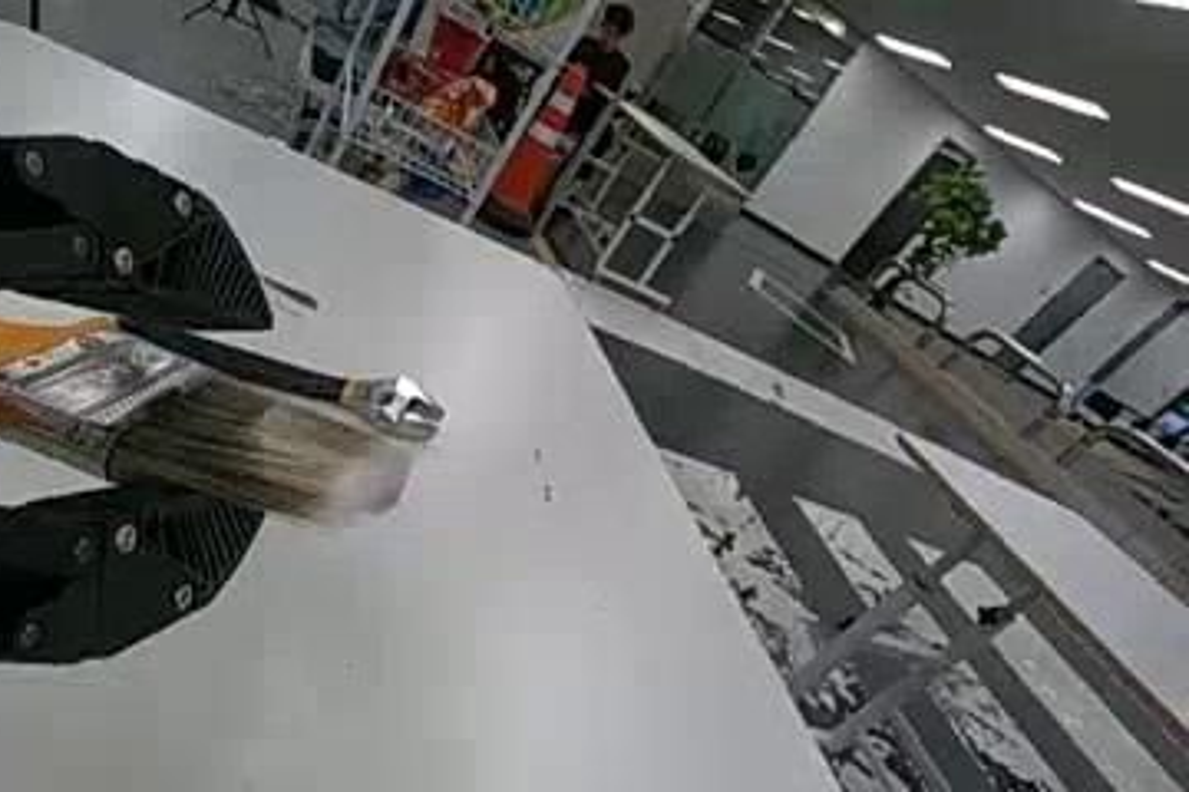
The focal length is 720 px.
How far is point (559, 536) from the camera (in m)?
0.44
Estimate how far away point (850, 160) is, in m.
6.20
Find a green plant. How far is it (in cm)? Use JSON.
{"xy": [962, 229], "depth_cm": 620.1}
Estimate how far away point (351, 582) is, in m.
0.33
